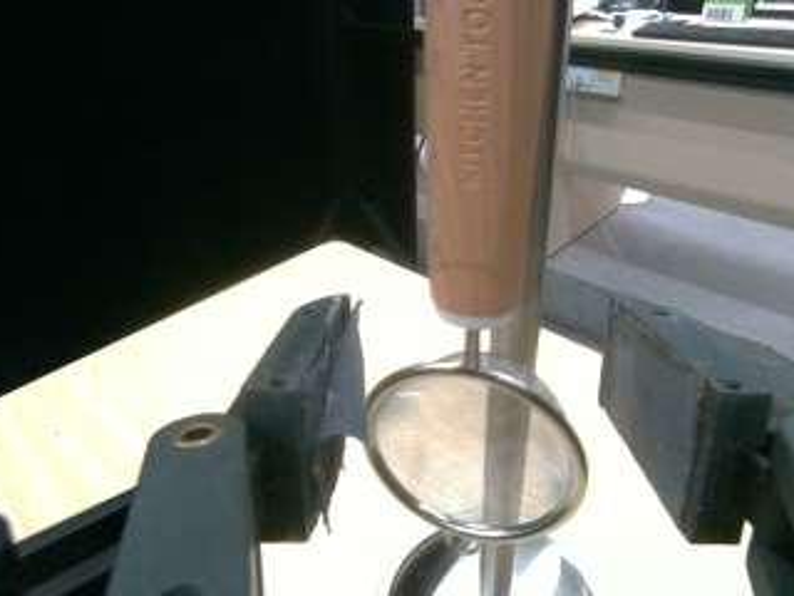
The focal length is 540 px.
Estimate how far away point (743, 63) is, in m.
1.050
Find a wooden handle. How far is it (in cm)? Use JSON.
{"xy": [485, 33], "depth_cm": 9.2}
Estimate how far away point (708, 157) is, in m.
1.698
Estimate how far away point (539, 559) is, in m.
0.348
